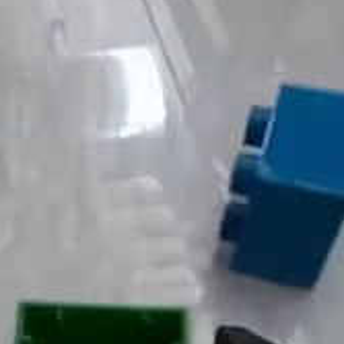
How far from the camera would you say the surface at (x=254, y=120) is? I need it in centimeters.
16.0 cm.
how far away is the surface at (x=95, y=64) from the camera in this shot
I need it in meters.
0.230 m.
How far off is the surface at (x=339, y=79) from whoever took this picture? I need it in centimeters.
22.8 cm.
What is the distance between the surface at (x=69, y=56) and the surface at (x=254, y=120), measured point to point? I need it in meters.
0.094 m.
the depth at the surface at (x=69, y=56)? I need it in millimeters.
232 mm.
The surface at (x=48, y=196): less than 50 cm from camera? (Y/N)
Y.
